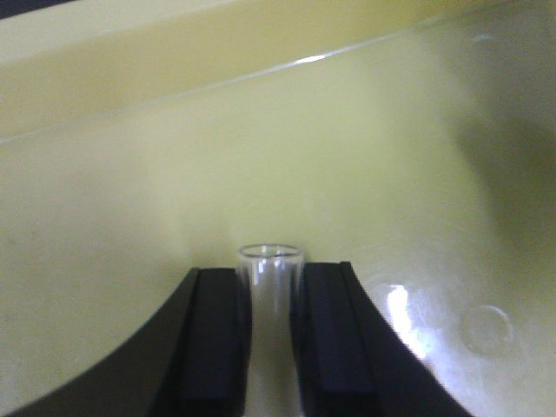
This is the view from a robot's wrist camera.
So how far away from us is the point at (x=40, y=371) in this picture? (Unit: mm)
Answer:
144
So how far away from us is the point at (x=387, y=326) in this picture? (Unit: mm)
Answer:
83
So how far away from us is the point at (x=99, y=143) in this picture? (Unit: mm)
Answer:
164
